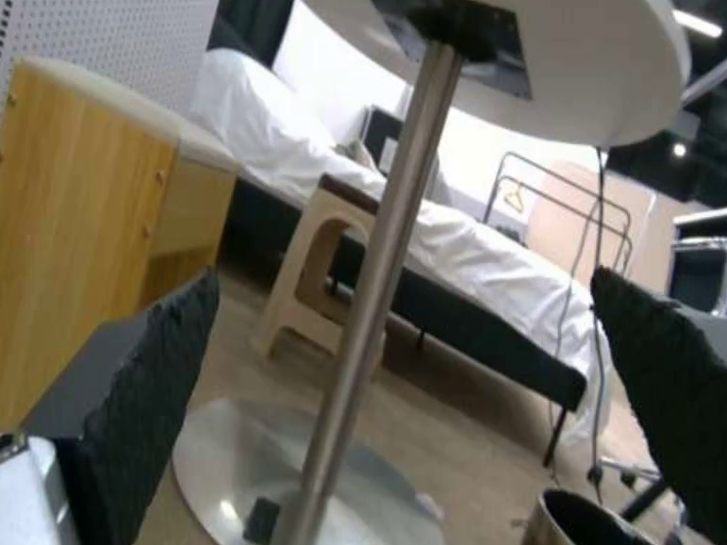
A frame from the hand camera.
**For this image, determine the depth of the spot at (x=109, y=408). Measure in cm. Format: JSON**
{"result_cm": 7.7}

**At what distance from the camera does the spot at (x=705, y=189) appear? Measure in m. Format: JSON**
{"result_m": 6.180}

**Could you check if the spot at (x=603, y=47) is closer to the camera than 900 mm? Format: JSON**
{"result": true}

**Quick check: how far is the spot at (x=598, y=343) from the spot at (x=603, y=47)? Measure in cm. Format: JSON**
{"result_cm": 113.3}

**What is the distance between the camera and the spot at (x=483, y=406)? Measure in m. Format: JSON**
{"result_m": 1.939}

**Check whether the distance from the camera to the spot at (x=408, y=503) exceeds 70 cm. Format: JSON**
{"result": true}

